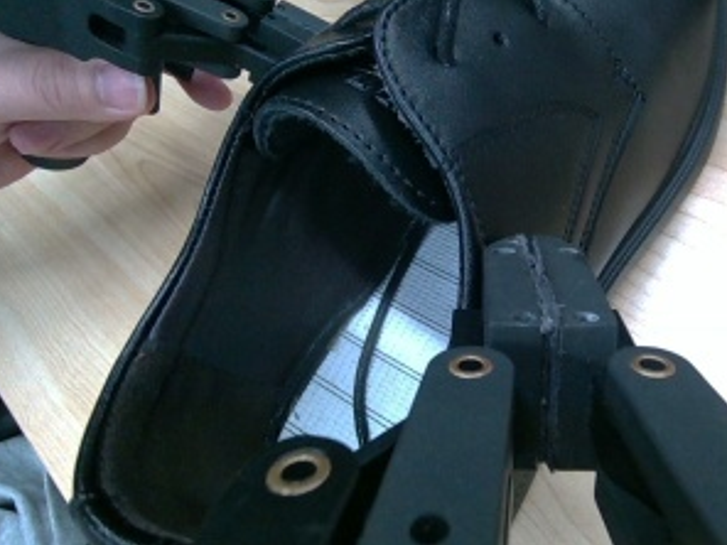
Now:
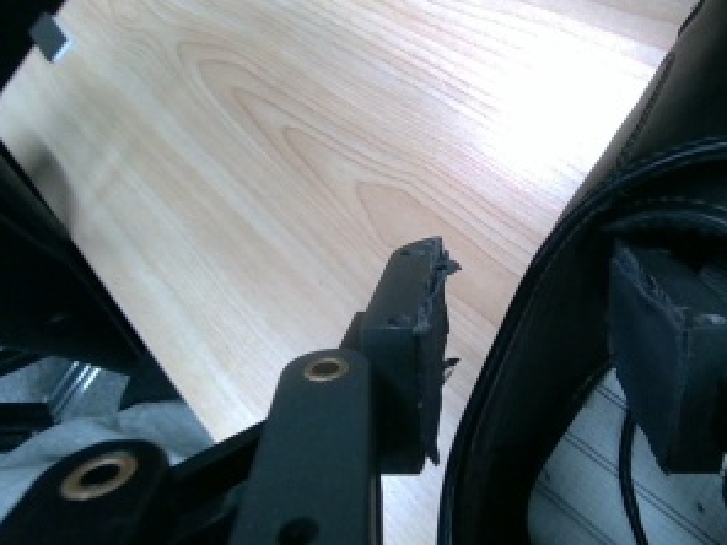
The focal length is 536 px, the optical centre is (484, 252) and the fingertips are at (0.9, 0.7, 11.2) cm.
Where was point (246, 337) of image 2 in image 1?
[82, 349]
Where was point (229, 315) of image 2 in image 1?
[70, 331]
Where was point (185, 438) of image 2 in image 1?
[25, 473]
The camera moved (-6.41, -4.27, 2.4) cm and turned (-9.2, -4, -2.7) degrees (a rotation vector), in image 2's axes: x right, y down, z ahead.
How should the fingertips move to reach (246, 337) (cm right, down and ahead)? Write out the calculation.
In image 1: (82, 349)
Lens distortion: small
Without the rotation = (82, 349) rotated by (9.2, 4, 2.7) degrees = (140, 242)
Shift in x = 140 - 246 = -106 px
Pixels from centre = 140 - 484 = -344 px
Depth = (focal length * move right - pixels from centre * move ahead) / shift = (536 * (-6.41) - (-344) * 2.4) / (-106) = (-3435.76 - (-825.6)) / (-106) = -2610.16 / (-106) = 24.6 cm
Right of the camera = (x - centre x) * depth / focal length = (246 - 484) * 24.6 / 536 = -10.9 cm
Down from the camera = (y - centre y) * depth / focal length = (337 - 252) * 24.6 / 536 = 3.9 cm
From the fingertips = (right, down, depth) - fingertips = (-10.9, 3.9, 24.6) - (0.9, 0.7, 11.2) = (-11.8, 3.2, 13.4) cm
Is that point where the fingertips would close? no
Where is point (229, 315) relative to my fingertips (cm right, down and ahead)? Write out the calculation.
In image 1: (70, 331)
Lens distortion: small
Without the rotation = (70, 331) rotated by (9.2, 4, 2.7) degrees = (128, 225)
Shift in x = 128 - 229 = -101 px
Pixels from centre = 128 - 484 = -356 px
Depth = (focal length * move right - pixels from centre * move ahead) / shift = (536 * (-6.41) - (-356) * 2.4) / (-101) = (-3435.76 - (-854.4)) / (-101) = -2581.36 / (-101) = 25.6 cm
Right of the camera = (x - centre x) * depth / focal length = (229 - 484) * 25.6 / 536 = -12.2 cm
Down from the camera = (y - centre y) * depth / focal length = (315 - 252) * 25.6 / 536 = 3.0 cm
From the fingertips = (right, down, depth) - fingertips = (-12.2, 3.0, 25.6) - (0.9, 0.7, 11.2) = (-13.1, 2.3, 14.4) cm
Is that point where the fingertips would close? no
